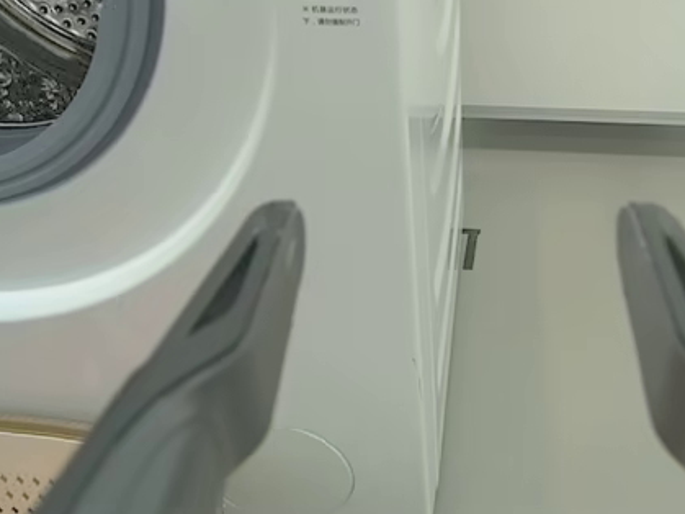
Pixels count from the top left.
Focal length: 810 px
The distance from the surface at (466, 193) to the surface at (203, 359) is 94.5 centimeters.
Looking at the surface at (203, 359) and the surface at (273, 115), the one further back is the surface at (273, 115).
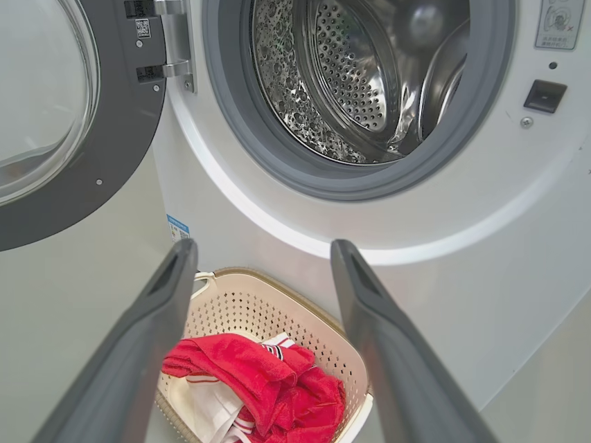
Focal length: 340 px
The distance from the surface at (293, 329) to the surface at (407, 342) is 45.8 centimeters.
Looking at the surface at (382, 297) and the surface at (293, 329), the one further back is the surface at (293, 329).
